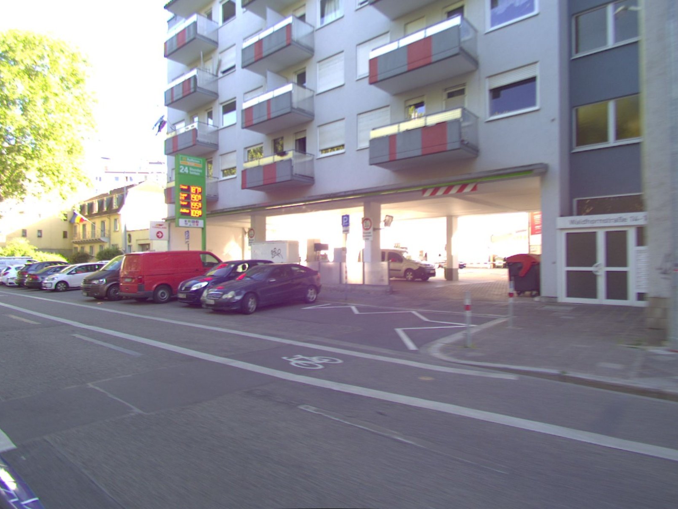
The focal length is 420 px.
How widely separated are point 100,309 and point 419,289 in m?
11.8

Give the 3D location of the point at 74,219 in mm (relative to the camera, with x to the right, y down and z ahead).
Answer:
(-34270, -4450, 54162)

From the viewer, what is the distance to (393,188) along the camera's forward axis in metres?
15.5

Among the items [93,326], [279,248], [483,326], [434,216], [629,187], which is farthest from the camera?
[434,216]

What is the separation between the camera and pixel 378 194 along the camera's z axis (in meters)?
16.5

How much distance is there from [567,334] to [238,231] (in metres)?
26.2

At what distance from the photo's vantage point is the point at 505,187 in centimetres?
1476

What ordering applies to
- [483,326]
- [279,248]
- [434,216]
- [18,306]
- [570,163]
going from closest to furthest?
1. [483,326]
2. [570,163]
3. [18,306]
4. [279,248]
5. [434,216]

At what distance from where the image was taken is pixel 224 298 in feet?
39.6

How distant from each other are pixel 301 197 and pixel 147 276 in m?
6.97

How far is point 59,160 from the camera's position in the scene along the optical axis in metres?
45.3

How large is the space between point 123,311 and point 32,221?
6133 cm

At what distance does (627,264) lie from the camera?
11.4 metres

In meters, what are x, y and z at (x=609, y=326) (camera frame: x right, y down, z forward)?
(5.32, 1.38, 8.41)

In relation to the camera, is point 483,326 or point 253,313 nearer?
point 483,326

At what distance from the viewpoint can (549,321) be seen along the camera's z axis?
9.39 metres

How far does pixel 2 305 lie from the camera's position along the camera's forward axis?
50.7 ft

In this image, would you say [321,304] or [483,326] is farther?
[321,304]

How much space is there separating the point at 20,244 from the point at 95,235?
30.3ft

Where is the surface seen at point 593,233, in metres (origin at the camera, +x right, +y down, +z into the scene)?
(7.07, -0.57, 11.87)

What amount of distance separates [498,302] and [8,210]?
62.6 m

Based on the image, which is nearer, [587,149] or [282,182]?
[587,149]

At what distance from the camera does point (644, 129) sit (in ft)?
22.9
